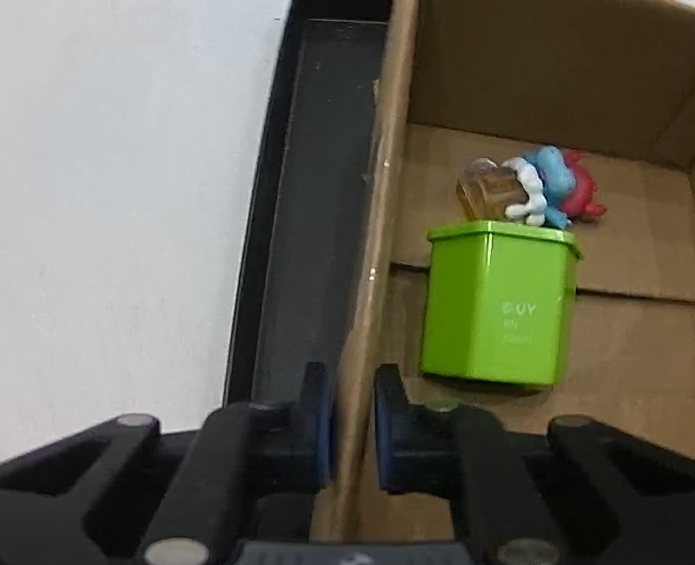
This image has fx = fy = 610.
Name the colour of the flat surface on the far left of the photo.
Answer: White or light grey
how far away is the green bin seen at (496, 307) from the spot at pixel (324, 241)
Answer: Looks like 85 millimeters.
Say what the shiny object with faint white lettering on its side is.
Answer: It is a small green container with a rim.
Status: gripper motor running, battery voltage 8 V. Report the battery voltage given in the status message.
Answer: 8 V
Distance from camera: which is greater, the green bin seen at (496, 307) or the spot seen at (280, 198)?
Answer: The more distant is the spot seen at (280, 198).
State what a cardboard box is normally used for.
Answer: It is normally used for storing or carrying things.
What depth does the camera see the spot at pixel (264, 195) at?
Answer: It's about 220 millimeters away.
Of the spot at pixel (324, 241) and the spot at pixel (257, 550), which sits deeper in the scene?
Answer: The spot at pixel (324, 241) sits farther back.
